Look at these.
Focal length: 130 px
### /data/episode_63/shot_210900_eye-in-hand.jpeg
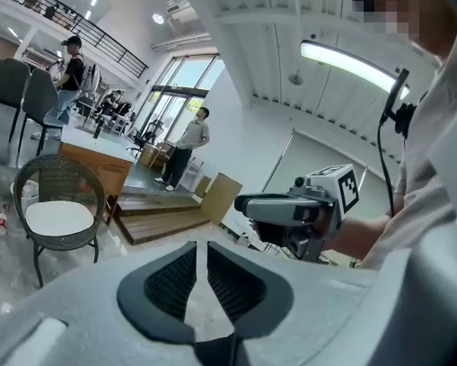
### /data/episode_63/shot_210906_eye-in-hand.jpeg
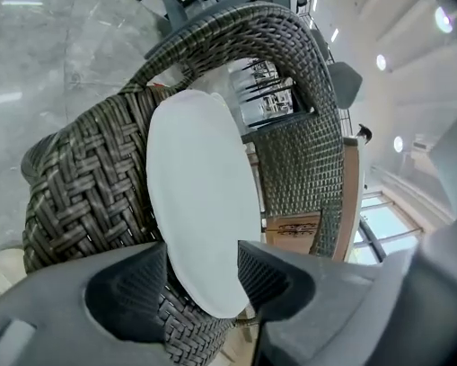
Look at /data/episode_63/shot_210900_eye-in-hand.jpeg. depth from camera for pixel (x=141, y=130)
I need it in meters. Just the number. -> 4.11
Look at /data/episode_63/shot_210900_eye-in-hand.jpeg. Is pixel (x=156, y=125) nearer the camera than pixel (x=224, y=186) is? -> No
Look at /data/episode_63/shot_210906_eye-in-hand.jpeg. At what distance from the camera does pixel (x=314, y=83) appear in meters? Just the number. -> 0.23
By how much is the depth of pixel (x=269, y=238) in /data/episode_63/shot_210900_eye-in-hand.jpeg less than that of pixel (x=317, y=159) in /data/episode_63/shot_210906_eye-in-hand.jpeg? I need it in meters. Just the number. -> 0.15
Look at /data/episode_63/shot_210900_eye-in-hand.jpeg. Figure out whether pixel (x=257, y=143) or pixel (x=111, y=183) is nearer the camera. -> pixel (x=111, y=183)
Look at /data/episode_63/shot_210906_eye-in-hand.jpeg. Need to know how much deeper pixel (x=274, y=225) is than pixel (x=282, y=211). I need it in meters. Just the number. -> 0.15
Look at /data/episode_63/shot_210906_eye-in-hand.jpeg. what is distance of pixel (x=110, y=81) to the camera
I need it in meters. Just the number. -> 0.33
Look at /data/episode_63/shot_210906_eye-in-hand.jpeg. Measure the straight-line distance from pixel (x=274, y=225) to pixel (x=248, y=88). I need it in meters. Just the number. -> 1.29
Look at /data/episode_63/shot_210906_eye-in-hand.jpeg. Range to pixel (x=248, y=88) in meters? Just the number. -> 1.20
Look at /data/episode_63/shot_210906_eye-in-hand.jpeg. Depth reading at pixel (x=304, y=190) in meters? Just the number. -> 0.38
